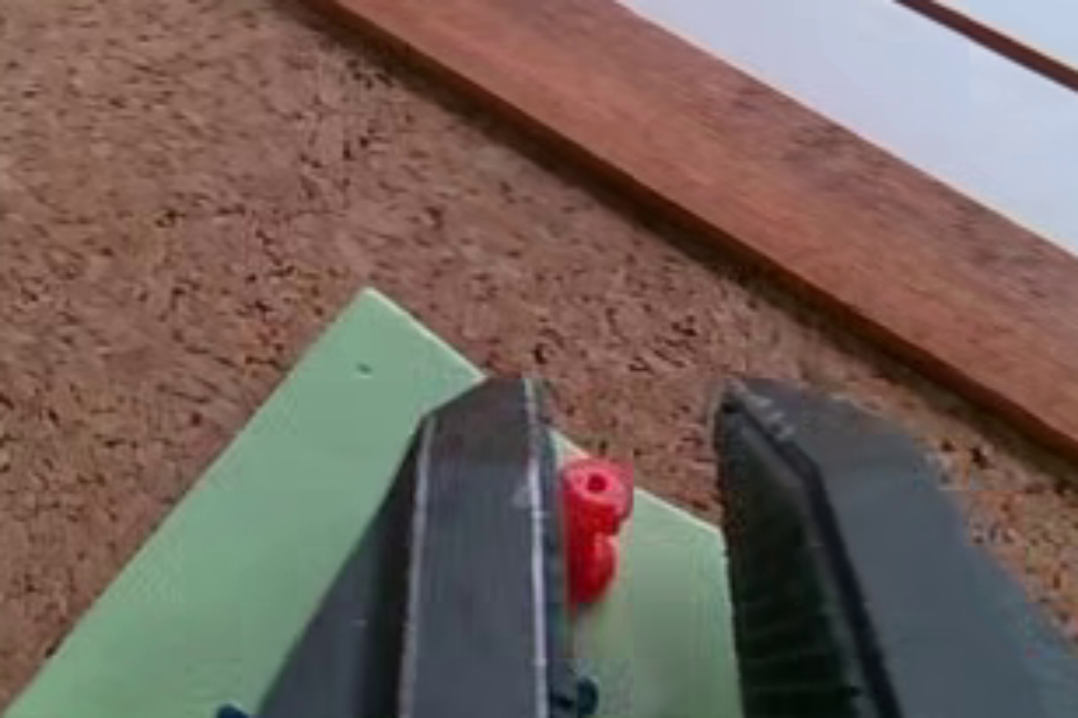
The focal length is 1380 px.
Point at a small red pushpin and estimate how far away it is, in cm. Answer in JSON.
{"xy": [600, 495], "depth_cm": 11.2}
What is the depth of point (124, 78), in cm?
14.2
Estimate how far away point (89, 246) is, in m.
0.13
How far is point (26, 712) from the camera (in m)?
0.11
